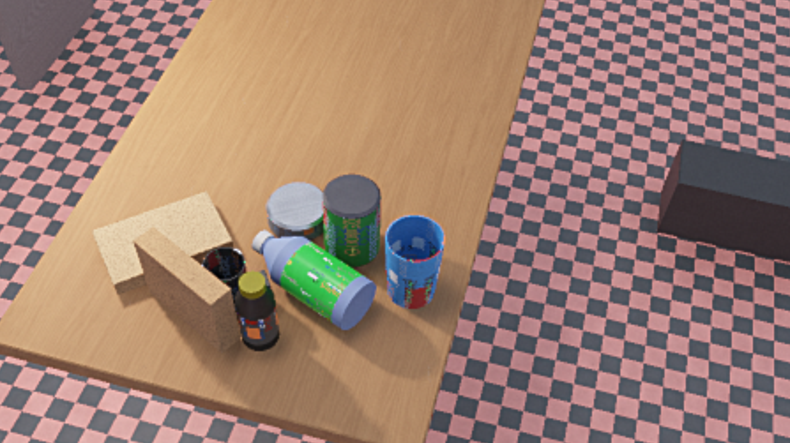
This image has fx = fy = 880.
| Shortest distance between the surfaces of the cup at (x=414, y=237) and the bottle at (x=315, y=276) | 19 millimeters |
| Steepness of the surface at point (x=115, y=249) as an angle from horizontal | 0° |
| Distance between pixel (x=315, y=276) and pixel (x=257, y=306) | 92 millimeters |
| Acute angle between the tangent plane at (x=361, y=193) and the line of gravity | 90° |
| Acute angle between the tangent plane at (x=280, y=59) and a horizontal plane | 0° |
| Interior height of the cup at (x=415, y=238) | 101 millimeters |
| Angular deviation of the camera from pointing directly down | 39° |
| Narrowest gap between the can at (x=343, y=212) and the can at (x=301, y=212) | 8 millimeters |
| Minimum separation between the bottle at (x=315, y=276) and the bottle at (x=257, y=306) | 33 millimeters |
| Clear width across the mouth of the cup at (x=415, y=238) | 68 millimeters |
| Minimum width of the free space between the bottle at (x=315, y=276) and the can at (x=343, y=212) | 16 millimeters |
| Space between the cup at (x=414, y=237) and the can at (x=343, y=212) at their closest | 31 millimeters |
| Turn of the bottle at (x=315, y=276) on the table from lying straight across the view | 38° |
